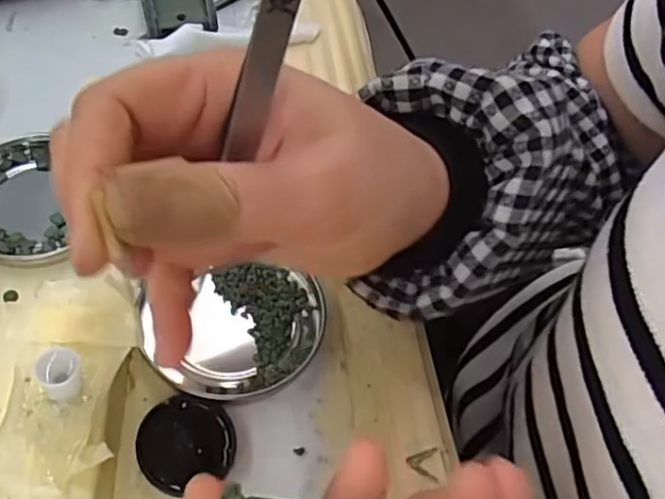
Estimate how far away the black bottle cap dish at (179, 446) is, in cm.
23.3
